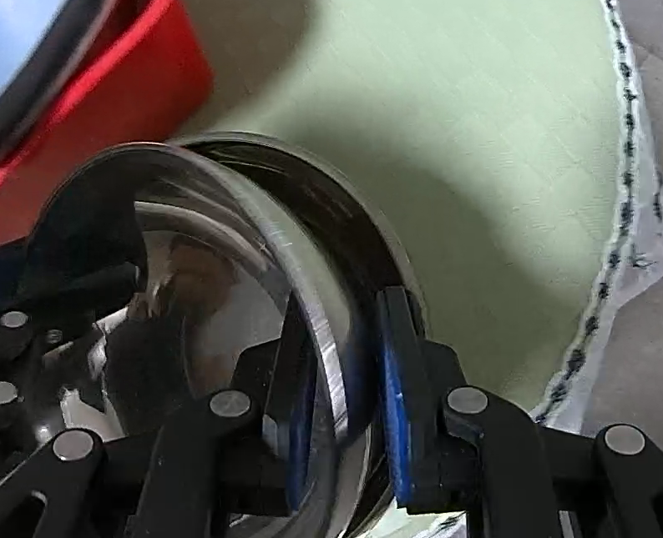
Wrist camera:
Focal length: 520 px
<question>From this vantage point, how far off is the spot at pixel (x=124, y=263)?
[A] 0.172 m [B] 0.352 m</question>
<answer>[A]</answer>
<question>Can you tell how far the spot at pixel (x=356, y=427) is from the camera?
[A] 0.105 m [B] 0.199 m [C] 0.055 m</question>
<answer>[A]</answer>
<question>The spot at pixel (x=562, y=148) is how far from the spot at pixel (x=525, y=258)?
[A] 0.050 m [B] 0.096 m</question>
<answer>[A]</answer>
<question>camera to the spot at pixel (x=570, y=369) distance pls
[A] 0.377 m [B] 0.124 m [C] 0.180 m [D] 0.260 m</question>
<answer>[C]</answer>
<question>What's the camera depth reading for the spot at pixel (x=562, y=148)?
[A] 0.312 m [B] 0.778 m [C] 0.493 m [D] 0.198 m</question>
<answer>[D]</answer>
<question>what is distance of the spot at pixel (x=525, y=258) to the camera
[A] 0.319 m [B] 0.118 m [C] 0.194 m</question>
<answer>[C]</answer>
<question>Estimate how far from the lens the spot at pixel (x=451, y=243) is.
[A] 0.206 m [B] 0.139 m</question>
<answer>[A]</answer>
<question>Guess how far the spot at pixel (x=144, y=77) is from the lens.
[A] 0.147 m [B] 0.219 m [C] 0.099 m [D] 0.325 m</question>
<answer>[B]</answer>
